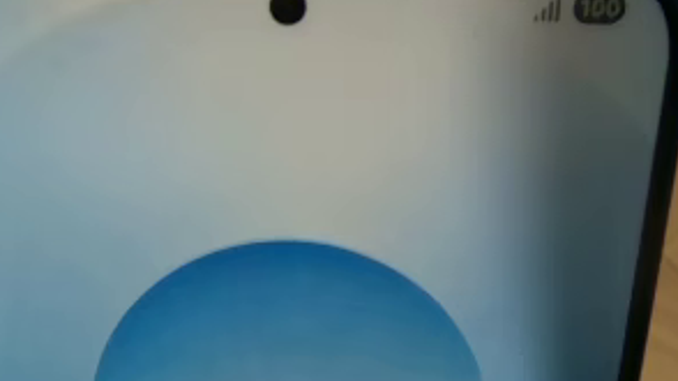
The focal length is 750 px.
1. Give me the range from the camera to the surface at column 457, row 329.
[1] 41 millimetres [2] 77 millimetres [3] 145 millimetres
2
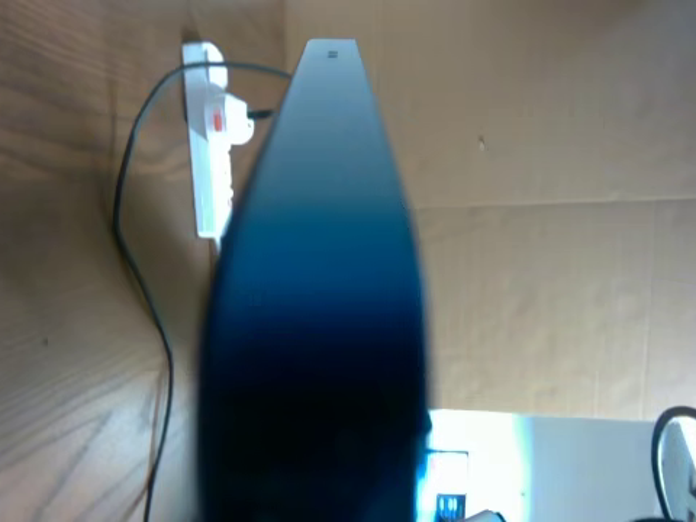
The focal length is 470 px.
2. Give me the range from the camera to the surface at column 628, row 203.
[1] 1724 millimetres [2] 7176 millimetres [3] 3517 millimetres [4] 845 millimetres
4
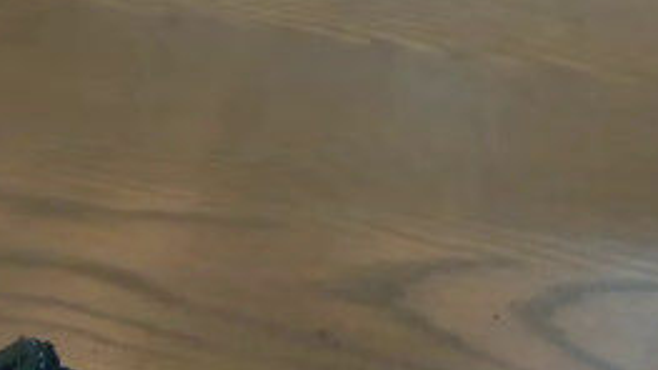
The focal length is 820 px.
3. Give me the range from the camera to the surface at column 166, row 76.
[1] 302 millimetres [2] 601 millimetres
2
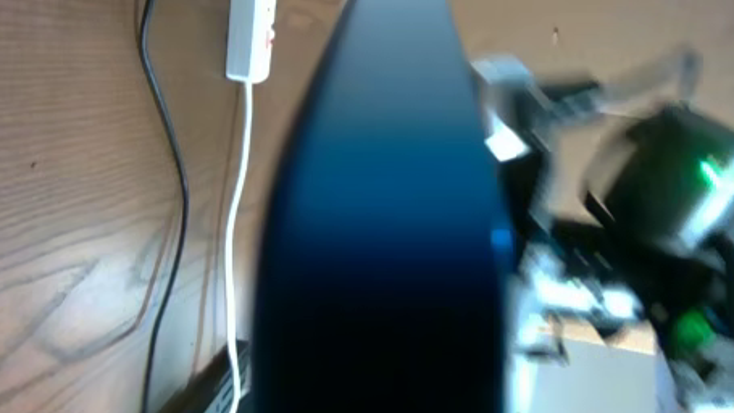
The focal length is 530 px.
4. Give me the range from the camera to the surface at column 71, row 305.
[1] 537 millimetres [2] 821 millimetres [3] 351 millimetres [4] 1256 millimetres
3
